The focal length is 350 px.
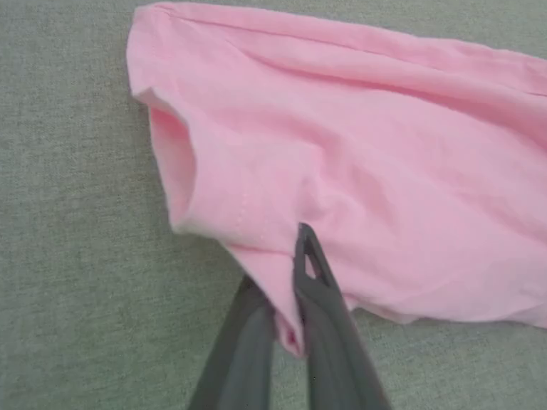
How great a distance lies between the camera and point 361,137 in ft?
0.580

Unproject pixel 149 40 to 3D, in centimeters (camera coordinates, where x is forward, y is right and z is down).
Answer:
(17.3, -6.1, -8.1)

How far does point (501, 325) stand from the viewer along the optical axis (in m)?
0.167

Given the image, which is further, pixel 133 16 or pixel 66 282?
pixel 133 16

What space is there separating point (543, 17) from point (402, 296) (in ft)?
0.896

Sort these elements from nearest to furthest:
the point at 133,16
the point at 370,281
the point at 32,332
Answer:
1. the point at 32,332
2. the point at 370,281
3. the point at 133,16

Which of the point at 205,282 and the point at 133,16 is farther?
the point at 133,16

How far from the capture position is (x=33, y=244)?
0.423ft

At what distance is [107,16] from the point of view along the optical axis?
0.587 feet

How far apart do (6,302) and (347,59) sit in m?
0.191

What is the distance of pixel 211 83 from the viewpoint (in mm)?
167

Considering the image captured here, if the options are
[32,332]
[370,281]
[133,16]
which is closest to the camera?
[32,332]

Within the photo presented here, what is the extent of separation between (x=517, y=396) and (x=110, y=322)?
0.179 m

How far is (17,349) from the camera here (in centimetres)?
11.5

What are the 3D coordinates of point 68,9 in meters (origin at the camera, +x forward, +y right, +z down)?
(0.177, -0.104, -0.099)

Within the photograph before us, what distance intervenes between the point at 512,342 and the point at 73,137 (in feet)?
0.727

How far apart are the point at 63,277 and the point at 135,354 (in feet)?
0.127

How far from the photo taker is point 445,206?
171 mm

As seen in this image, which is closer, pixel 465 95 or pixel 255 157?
pixel 255 157

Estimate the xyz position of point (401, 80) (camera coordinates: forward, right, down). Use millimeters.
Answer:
(198, 71, -70)

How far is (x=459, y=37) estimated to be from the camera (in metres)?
0.230

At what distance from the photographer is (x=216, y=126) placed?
156 mm

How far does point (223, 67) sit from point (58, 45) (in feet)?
0.257
